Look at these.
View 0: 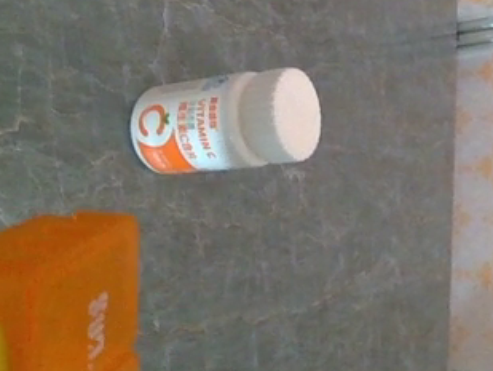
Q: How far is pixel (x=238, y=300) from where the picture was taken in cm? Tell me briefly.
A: About 37.3 centimetres.
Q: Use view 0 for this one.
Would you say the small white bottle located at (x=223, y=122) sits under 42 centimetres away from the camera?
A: yep
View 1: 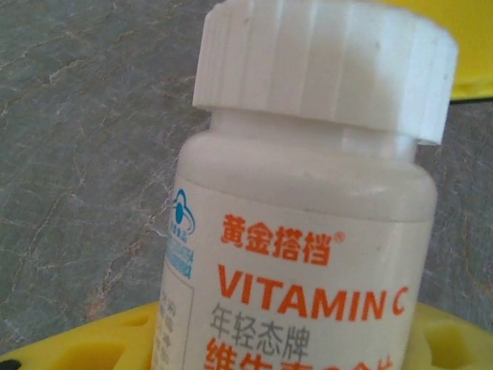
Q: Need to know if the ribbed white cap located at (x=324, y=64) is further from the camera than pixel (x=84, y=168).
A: nope
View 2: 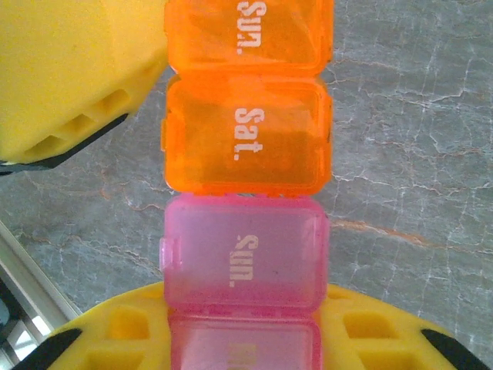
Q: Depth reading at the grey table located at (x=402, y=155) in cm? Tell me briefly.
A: Somewhere near 18.8 centimetres.
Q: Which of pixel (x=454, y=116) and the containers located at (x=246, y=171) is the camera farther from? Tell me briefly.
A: Pixel (x=454, y=116).
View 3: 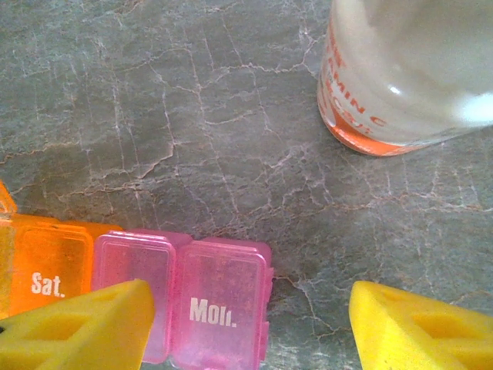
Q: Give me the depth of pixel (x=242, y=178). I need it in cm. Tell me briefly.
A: Roughly 11.2 centimetres from the viewpoint.
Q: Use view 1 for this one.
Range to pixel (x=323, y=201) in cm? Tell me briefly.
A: Its depth is about 4.9 centimetres.
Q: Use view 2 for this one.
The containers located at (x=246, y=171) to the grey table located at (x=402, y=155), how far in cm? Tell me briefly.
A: Straight line: 15.2 centimetres.
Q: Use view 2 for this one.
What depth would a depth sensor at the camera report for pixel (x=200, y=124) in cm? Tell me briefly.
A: Maybe 7.2 centimetres.
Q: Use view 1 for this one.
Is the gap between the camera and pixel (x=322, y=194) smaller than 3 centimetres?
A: nope
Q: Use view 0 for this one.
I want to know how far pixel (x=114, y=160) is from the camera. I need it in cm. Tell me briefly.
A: About 29.8 centimetres.
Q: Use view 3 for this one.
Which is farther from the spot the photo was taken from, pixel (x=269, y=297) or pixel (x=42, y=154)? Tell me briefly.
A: I think pixel (x=42, y=154).
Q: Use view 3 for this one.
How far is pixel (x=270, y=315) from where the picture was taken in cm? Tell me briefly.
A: I'd say 11.0 centimetres.
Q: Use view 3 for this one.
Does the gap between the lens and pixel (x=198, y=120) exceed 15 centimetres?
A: nope
